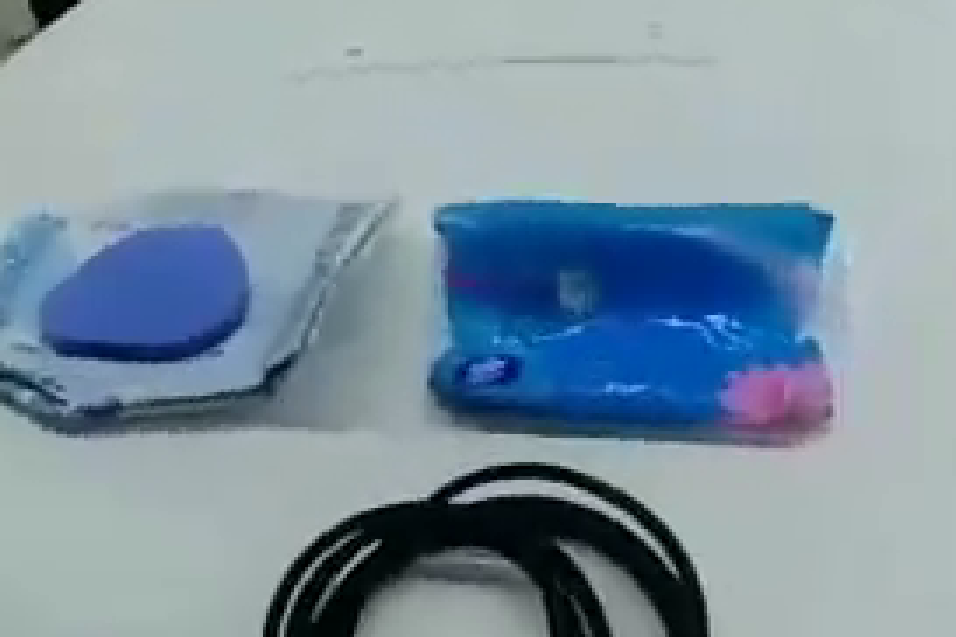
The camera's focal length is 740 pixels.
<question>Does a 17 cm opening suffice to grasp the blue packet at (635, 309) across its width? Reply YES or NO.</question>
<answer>YES</answer>
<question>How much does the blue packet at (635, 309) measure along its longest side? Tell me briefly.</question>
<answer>It measures roughly 12.1 cm.</answer>
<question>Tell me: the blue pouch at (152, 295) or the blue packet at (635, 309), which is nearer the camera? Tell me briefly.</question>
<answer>The blue packet sits closer.</answer>
